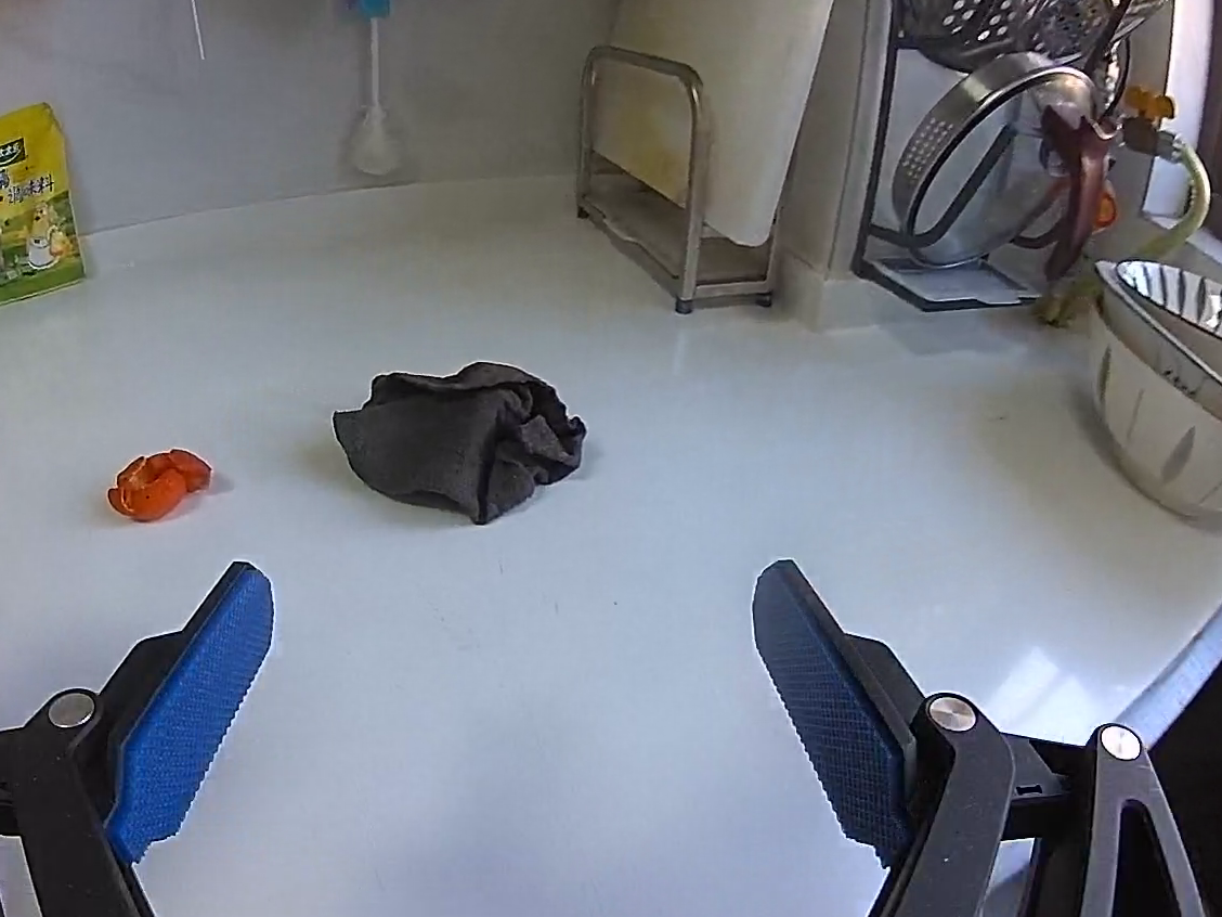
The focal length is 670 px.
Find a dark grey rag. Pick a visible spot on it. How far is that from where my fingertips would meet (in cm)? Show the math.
Where the fingertips would meet: at (518, 592), depth ≈ 12.9 cm
Dark grey rag: at (476, 438), depth ≈ 28.8 cm
Forward = object depth − fingertip depth = 28.8 − 12.9 = 15.9 cm
Right of the fingertips ≈ -1.7 cm
Down from the fingertips ≈ -2.4 cm
Distance = √(forward² + right² + down²) = √(15.9² + (-1.7)² + (-2.4)²) = 16.2 cm
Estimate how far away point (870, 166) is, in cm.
38.0
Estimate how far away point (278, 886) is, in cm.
15.3
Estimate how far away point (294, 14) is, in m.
0.47
